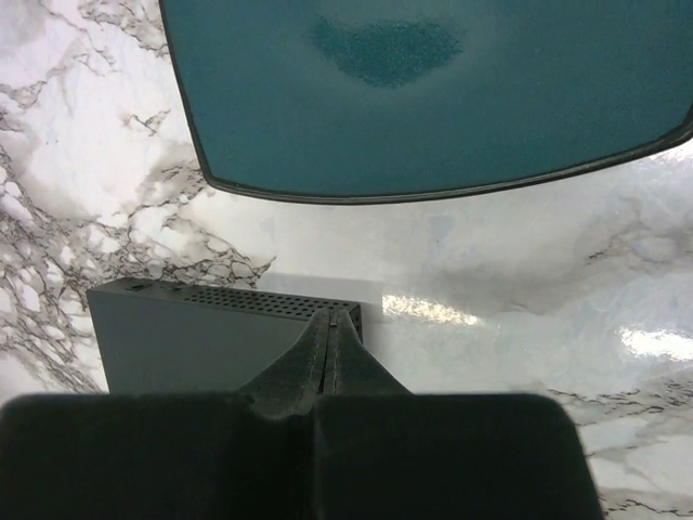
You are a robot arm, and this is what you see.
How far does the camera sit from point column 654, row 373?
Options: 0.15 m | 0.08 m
0.15 m
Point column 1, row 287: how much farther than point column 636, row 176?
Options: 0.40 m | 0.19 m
0.19 m
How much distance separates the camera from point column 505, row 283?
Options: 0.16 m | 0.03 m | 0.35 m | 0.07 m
0.16 m
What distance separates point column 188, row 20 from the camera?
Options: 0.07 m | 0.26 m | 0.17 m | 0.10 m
0.17 m
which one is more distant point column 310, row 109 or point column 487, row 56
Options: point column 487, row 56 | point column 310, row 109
point column 310, row 109
